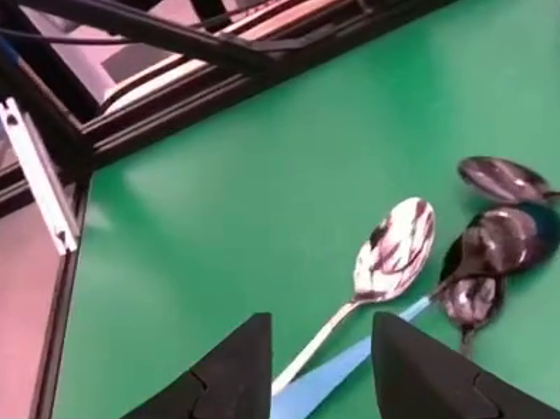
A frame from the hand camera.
Measure the sideways offset of the light blue handle at [329, 381] from the jaws. (Unit: inches)
From here, 0.7 inches right.

How far do I shift left or right to line up with the shiny spoon at [391, 253], in inches?
Approximately 2.2 inches right.

Looking at this photo, what's the depth of the light blue handle at [329, 381], in inches?
Looks like 9.8 inches.

how far in front of the tool tip is the shiny spoon at [391, 253], along the approach
(Unit: inches)
Estimated 5.9 inches.

Tool frame: the light blue handle at [329, 381]'s up/down offset from the tool axis, in inches?
Just 3.7 inches down.

